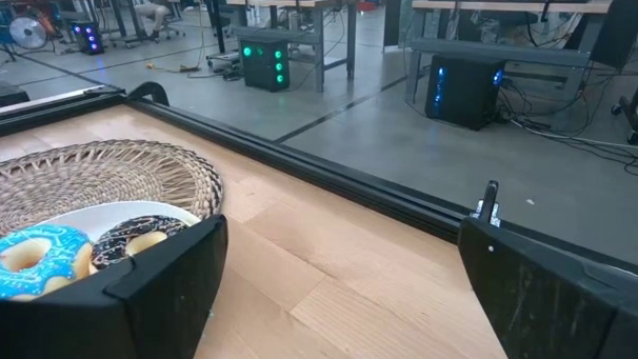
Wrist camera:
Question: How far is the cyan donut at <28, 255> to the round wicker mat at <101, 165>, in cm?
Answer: They're about 22.3 centimetres apart.

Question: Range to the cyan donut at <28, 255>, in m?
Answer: The cyan donut at <28, 255> sits about 0.263 metres away.

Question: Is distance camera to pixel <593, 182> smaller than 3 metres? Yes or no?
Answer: yes

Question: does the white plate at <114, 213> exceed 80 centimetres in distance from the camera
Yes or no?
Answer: no

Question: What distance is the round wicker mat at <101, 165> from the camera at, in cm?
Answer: Around 46.0 centimetres.

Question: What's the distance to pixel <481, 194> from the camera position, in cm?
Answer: Around 188.1 centimetres.

